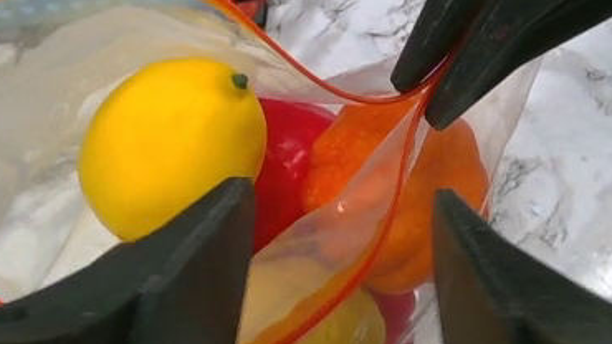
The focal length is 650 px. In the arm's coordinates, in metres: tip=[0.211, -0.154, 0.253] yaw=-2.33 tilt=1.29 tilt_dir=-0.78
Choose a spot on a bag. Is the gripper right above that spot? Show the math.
Bag: pixel (9, 66)
Where the gripper would land: (319, 324)
Offset right in the picture ≈ -0.200 m
Offset up in the picture ≈ 0.152 m
Picture right, in the arm's axes = (cos(yaw), sin(yaw)) = (cos(-2.33), sin(-2.33)) = (-0.688, -0.725)
Picture up, in the arm's axes = (-sin(yaw), cos(yaw)) = (0.725, -0.688)
Move = offset right · picture right + offset up · picture up = -0.200 · (-0.688, -0.725) + 0.152 · (0.725, -0.688) = (0.248, 0.040) m
New position = tip + move = (0.211, -0.154) + (0.248, 0.040) = (0.459, -0.114) m
Length of the move = √(0.248² + 0.040²) = 0.251 m
Lined up (within 0.02 m)? 0.251 ≥ 0.02, so no
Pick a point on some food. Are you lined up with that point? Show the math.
Food: pixel (179, 131)
Where the gripper would land: (319, 324)
Offset right in the picture ≈ -0.054 m
Offset up in the picture ≈ 0.047 m
Picture right, in the arm's axes = (cos(yaw), sin(yaw)) = (cos(-2.33), sin(-2.33)) = (-0.688, -0.725)
Picture up, in the arm's axes = (-sin(yaw), cos(yaw)) = (0.725, -0.688)
Move = offset right · picture right + offset up · picture up = -0.054 · (-0.688, -0.725) + 0.047 · (0.725, -0.688) = (0.071, 0.007) m
New position = tip + move = (0.211, -0.154) + (0.071, 0.007) = (0.282, -0.147) m
Length of the move = √(0.071² + 0.007²) = 0.071 m
Lined up (within 0.02 m)? 0.071 ≥ 0.02, so no
